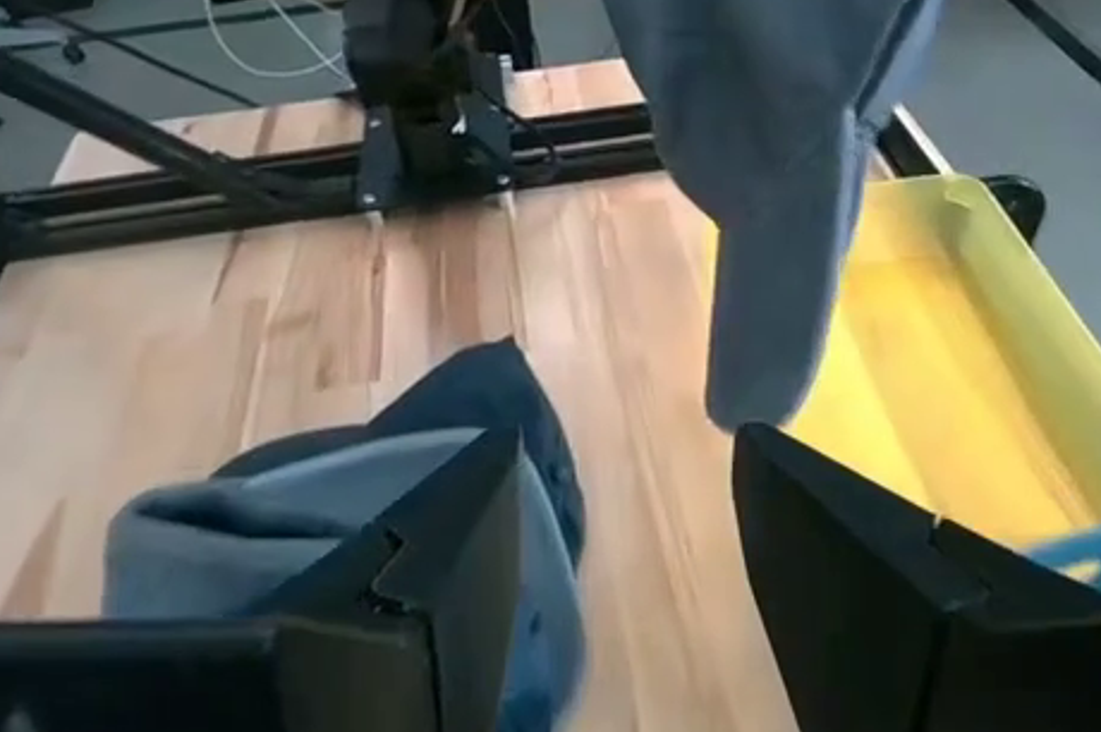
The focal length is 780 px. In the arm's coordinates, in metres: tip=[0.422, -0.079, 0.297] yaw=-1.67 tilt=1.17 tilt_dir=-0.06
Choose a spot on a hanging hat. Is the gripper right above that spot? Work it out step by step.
Hanging hat: at (781, 104)
Going straight down, the gripper lands: below the image
Gap right in the image ≈ 0.043 m
Gap up in the image ≈ 0.117 m
Image right, in the arm's axes = (cos(yaw), sin(yaw)) = (cos(-1.67), sin(-1.67)) = (-0.099, -0.995)
Image up, in the arm's axes = (-sin(yaw), cos(yaw)) = (0.995, -0.099)
Move = gap right × image right + gap up × image up = 0.043 × (-0.099, -0.995) + 0.117 × (0.995, -0.099) = (0.112, -0.054) m
Target = tip + move = (0.422, -0.079) + (0.112, -0.054) = (0.534, -0.133) m
Length of the move = √(0.112² + (-0.054)²) = 0.124 m
Lined up (within 0.02 m)? 0.124 ≥ 0.02, so no
